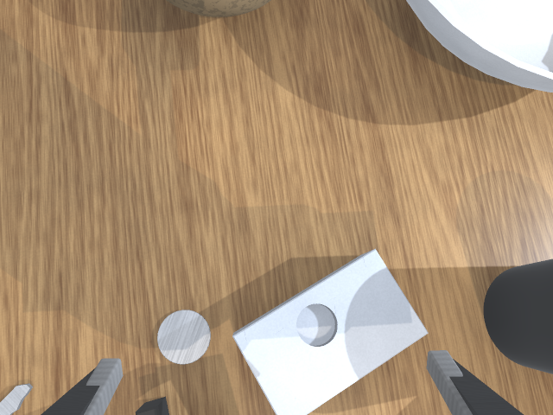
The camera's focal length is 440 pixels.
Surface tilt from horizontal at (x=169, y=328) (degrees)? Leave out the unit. 0
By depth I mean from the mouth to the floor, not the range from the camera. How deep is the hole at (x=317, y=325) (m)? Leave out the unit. 0.005
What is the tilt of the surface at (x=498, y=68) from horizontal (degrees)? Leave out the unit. 69
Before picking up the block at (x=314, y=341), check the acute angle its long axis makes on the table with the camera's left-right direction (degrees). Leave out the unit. 31
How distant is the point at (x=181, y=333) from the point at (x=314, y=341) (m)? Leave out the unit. 0.059
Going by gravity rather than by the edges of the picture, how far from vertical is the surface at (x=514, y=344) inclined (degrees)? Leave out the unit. 2
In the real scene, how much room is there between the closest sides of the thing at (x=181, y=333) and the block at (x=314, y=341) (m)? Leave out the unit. 0.010
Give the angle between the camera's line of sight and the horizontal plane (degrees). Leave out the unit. 77
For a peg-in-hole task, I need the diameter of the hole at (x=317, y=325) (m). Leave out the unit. 0.017
